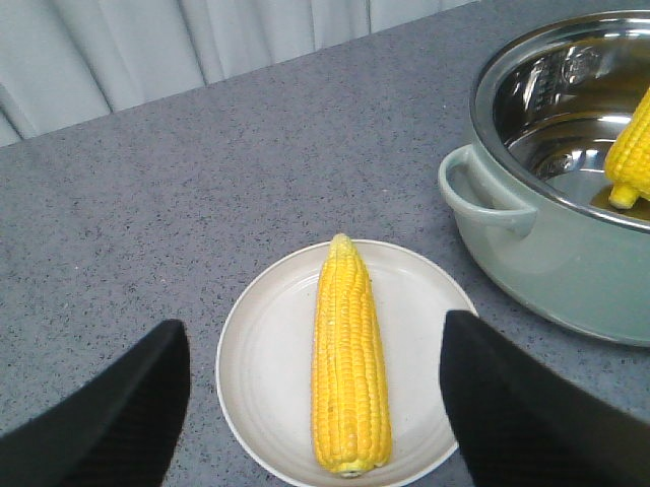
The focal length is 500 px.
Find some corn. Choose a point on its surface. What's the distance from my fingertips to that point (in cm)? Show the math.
Where the fingertips would meet: at (314, 346), depth ≈ 12.0 cm
Corn: at (350, 421), depth ≈ 31.0 cm
Ahead = object depth - fingertip depth = 31.0 - 12.0 = 19.0 cm
Right of the fingertips ≈ 2.3 cm
Down from the fingertips ≈ 9.4 cm
Straight-line distance = √(ahead² + right² + down²) = √(19.0² + 2.3² + 9.4²) = 21.3 cm
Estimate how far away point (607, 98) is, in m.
0.44
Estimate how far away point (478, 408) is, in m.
0.10
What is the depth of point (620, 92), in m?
0.43
